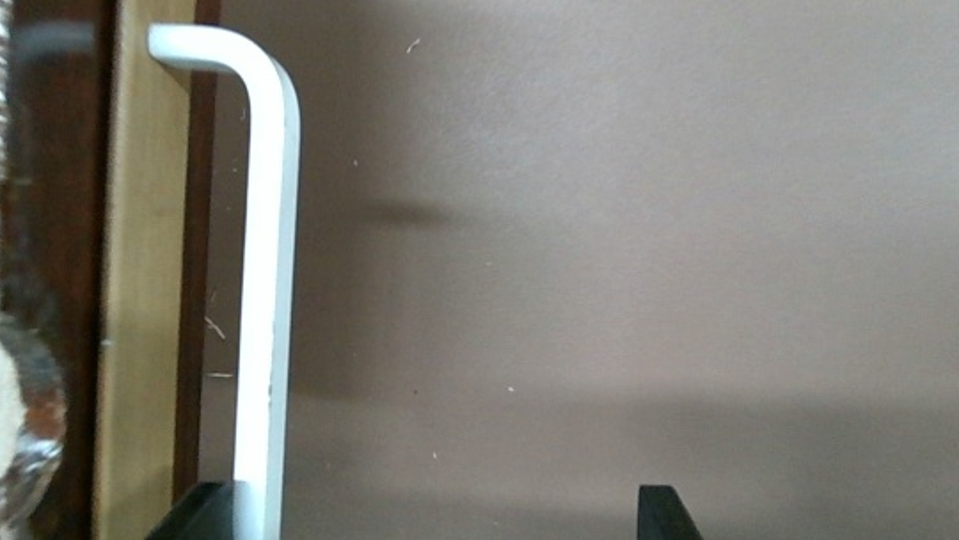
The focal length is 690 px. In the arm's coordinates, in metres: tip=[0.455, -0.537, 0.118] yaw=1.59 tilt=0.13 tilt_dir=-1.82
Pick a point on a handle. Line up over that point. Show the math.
Handle: at (187, 47)
Where the gripper would land: (494, 376)
Offset right in the image ≈ -0.049 m
Offset up in the image ≈ 0.107 m
Image right, in the arm's axes = (cos(yaw), sin(yaw)) = (cos(1.59), sin(1.59)) = (-0.019, 1.000)
Image up, in the arm's axes = (-sin(yaw), cos(yaw)) = (-1.000, -0.019)
Move = offset right * image right + offset up * image up = -0.049 * (-0.019, 1.000) + 0.107 * (-1.000, -0.019) = (-0.106, -0.051) m
Goal = tip + move = (0.455, -0.537) + (-0.106, -0.051) = (0.349, -0.588) m
Length of the move = sqrt((-0.106)^2 + (-0.051)^2) = 0.118 m
Already lined up (within 0.02 m)? 0.118 >= 0.02, so no
